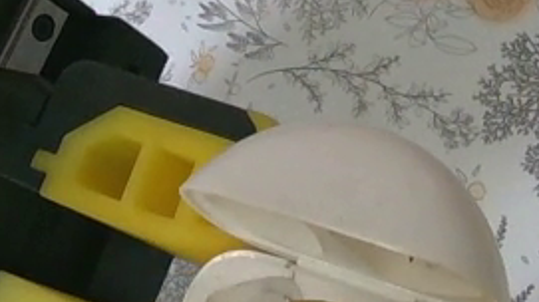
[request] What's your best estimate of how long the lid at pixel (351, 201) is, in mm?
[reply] 37 mm
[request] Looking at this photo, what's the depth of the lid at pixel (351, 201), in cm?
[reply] 9.4 cm
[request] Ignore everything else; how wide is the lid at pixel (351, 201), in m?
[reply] 0.021 m
